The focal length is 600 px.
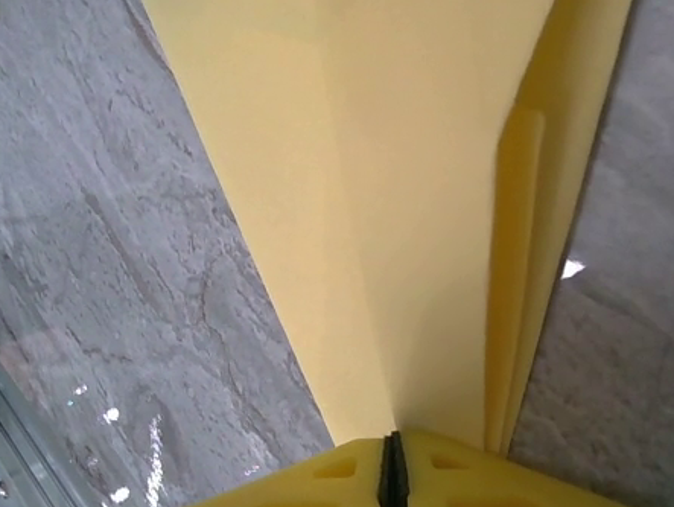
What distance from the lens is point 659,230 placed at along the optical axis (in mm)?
58

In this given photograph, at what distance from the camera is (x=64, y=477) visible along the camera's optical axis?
26.2cm

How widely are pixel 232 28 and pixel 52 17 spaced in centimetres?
7.9

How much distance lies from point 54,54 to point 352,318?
0.113 metres

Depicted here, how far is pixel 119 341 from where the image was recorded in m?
0.174

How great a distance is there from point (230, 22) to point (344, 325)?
5.2 centimetres

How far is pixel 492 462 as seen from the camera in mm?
78

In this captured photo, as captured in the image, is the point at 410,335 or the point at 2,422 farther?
the point at 2,422

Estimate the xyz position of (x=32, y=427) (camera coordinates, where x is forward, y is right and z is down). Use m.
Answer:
(0.279, -0.136, 0.078)

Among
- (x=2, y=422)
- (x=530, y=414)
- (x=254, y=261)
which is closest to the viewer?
(x=530, y=414)

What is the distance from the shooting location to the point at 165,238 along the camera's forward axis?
137 mm

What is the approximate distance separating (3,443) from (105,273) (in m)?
0.222

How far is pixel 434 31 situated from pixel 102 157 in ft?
0.348

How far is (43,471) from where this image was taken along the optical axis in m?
0.287

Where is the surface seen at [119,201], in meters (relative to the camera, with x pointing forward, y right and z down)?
(0.150, -0.053, -0.013)

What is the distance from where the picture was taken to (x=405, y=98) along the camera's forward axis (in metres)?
0.074

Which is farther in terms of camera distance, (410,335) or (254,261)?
(254,261)

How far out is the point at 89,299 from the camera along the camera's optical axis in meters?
0.182

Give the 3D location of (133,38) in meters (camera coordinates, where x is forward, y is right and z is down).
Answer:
(0.124, -0.041, -0.044)

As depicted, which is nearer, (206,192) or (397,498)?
(397,498)

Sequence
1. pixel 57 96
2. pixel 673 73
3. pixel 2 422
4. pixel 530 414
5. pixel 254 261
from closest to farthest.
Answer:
pixel 673 73
pixel 530 414
pixel 254 261
pixel 57 96
pixel 2 422

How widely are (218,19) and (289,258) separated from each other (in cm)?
4.1

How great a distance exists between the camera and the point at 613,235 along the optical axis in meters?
0.062
